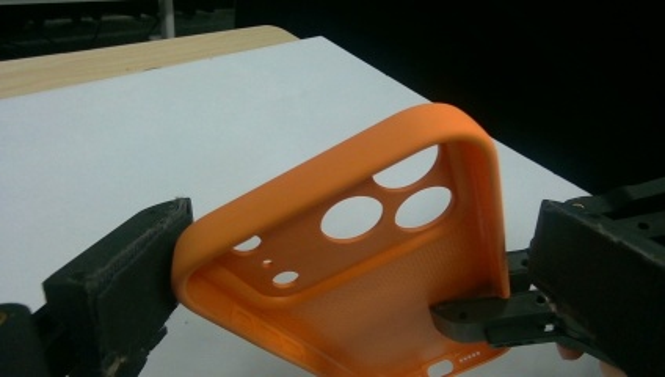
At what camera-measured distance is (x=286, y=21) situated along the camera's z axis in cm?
138.0

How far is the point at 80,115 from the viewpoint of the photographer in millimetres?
274

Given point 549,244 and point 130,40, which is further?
point 130,40

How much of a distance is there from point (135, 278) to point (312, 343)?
0.080 m

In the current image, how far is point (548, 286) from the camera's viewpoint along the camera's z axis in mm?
84

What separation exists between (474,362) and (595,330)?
0.343ft

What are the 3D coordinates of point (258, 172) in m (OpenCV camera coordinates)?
(-0.061, -0.014, 0.279)

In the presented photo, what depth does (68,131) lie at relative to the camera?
258 mm

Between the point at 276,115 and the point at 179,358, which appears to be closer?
the point at 179,358

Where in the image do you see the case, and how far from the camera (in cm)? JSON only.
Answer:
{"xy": [353, 259], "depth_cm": 9.9}

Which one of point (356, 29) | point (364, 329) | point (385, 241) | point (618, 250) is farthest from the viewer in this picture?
point (356, 29)

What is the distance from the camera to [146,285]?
6.7cm

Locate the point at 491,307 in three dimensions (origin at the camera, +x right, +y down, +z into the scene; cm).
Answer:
(5.6, 4.2, 12.0)

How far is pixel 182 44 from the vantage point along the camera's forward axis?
0.437 meters

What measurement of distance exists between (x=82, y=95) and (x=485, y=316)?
13.51 inches

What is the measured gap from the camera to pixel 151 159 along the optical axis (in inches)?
10.21

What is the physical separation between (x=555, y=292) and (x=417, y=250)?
0.035 metres

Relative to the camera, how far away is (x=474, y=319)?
0.119m
